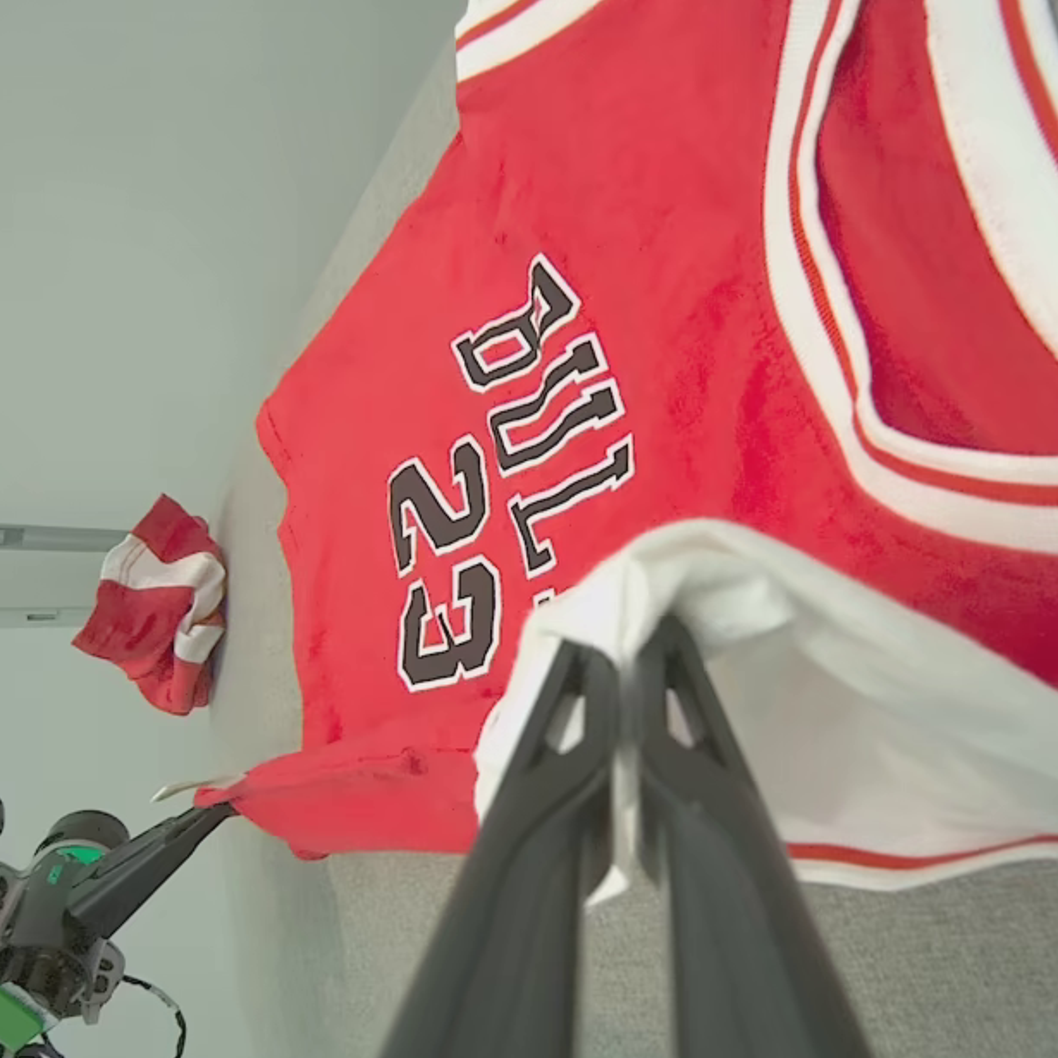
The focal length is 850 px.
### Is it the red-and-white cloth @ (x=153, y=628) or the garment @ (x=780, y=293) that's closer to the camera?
The garment

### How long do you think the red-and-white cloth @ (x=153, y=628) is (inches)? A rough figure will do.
~5 inches

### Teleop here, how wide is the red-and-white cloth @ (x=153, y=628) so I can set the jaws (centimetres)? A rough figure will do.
~9 centimetres

